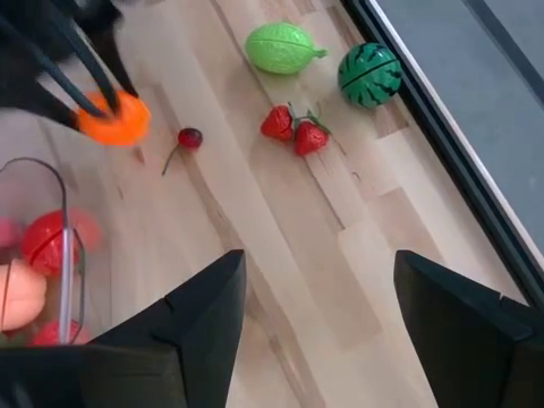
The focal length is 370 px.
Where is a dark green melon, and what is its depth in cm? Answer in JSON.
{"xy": [371, 74], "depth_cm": 34.4}
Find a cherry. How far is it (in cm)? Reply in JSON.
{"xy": [189, 138], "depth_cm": 34.8}
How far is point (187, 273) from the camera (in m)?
0.330
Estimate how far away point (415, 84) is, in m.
0.394
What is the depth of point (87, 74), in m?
0.372
